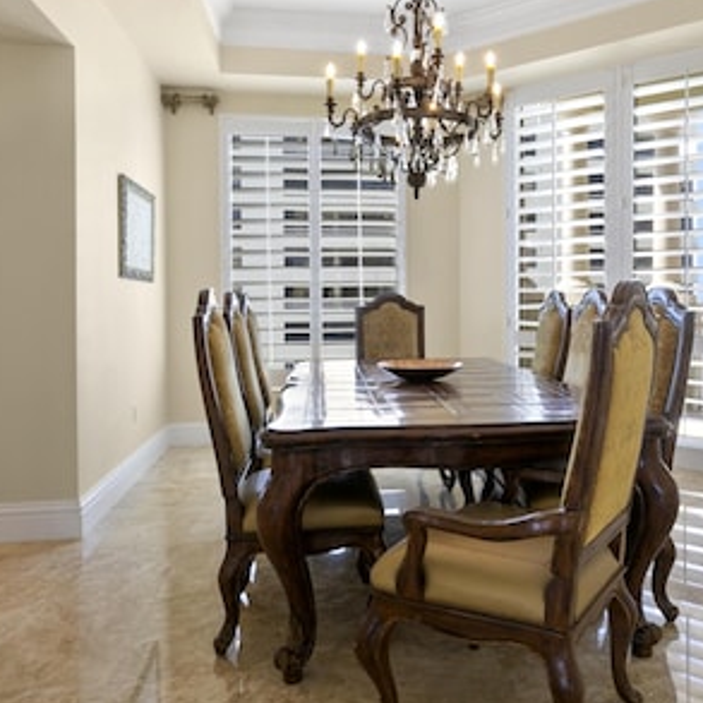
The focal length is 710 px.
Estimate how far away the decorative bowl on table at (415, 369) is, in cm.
307.6
